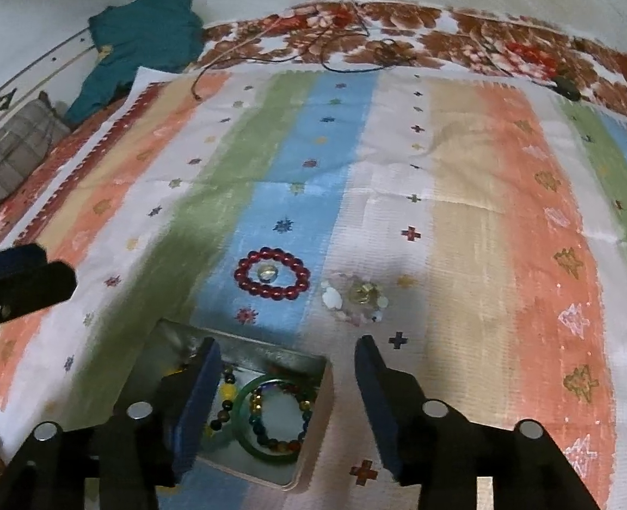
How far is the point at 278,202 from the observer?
0.400 metres

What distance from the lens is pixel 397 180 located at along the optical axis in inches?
15.42

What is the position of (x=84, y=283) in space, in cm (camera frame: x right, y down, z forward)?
(-29.5, 3.4, 35.7)

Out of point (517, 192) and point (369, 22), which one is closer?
point (517, 192)

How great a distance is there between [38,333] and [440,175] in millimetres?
550

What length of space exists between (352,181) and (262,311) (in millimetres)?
194

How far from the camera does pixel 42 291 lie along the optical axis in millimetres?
103

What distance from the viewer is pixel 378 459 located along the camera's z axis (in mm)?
206

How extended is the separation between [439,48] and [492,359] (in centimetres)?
71.6

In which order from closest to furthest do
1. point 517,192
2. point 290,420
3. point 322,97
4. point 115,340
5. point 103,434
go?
point 103,434
point 290,420
point 115,340
point 517,192
point 322,97

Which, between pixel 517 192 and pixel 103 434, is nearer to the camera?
pixel 103 434

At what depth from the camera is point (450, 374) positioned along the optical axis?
0.245 meters

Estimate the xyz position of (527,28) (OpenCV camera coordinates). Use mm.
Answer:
(599, -626, 619)

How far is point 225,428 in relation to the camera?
0.238 meters

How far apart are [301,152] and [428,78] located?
345 mm

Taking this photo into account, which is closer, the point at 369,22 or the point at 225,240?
the point at 225,240

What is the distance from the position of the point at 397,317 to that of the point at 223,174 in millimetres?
311

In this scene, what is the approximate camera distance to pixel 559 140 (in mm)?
422

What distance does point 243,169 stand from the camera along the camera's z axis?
0.454 m

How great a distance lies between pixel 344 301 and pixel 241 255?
124mm

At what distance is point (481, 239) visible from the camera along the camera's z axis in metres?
0.324

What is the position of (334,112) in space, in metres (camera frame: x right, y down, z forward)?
(0.037, -0.235, 0.519)

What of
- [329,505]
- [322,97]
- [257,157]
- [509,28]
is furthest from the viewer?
[509,28]
